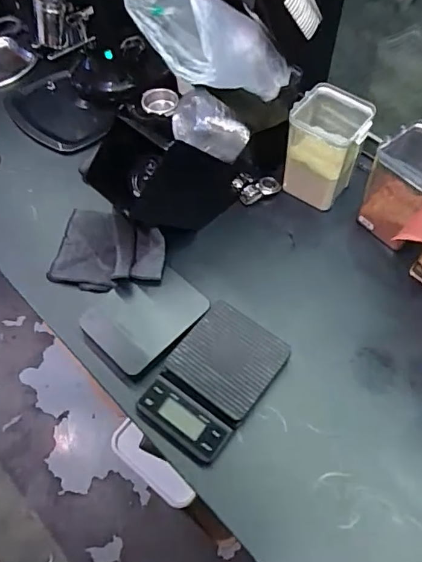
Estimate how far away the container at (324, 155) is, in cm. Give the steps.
Edge pixels: (342, 90), (298, 200)
Real size ≈ 20.0 cm
Size in pixels = √((342 - 298)² + (200 - 90)²) = 118 px
Focal length ≈ 460 px
Distance = focal length · real size / size in pixels = 460 · 20.0 / 118 = 78.0 cm
